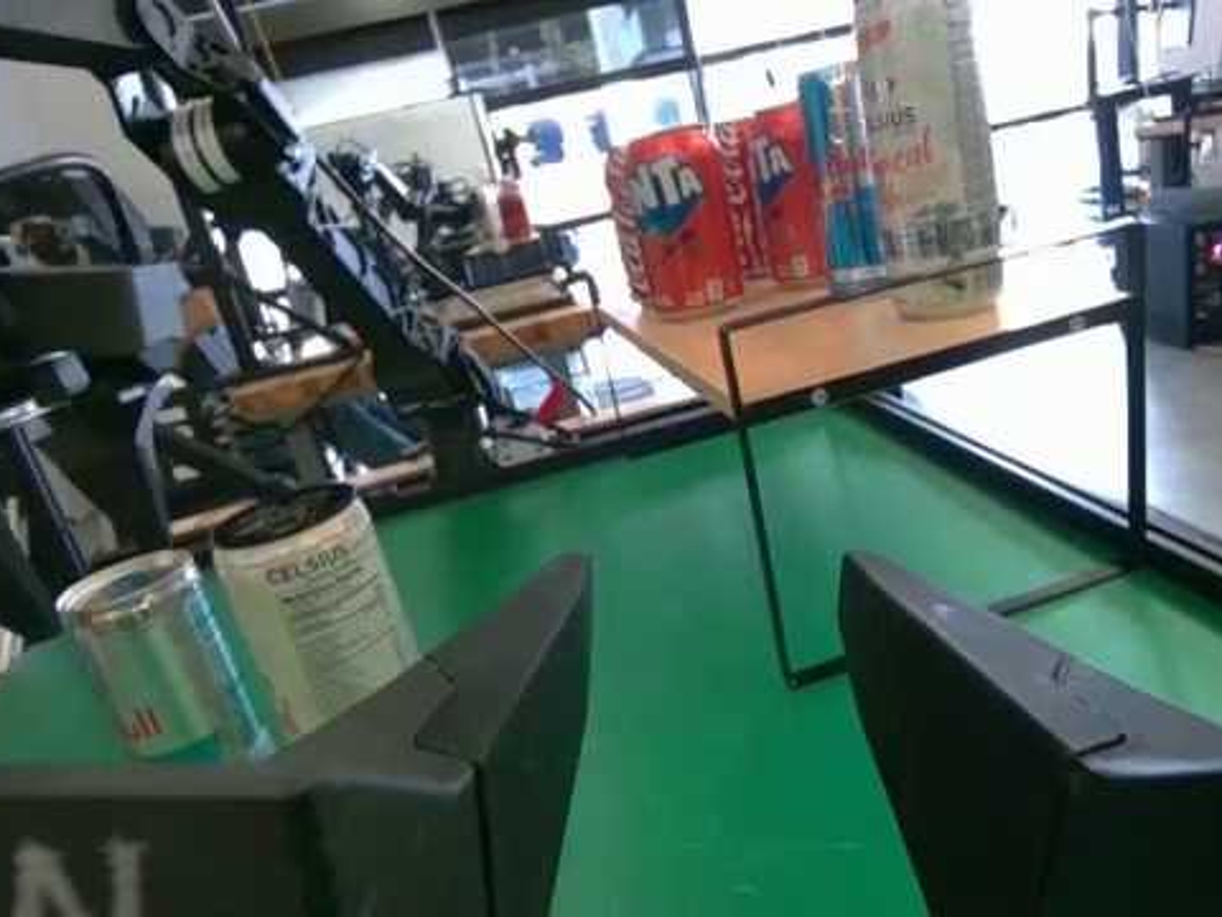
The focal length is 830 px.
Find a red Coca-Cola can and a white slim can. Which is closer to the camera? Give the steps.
Red Coca-Cola can: at (675, 177), depth: about 53.7 cm
White slim can: at (301, 569), depth: about 33.6 cm
Compare the depths: 33.6 < 53.7
Closer: white slim can
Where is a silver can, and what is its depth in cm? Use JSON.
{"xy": [138, 615], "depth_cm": 38.1}
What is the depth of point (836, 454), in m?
0.717
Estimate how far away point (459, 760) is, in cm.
5.8
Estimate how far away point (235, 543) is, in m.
0.334
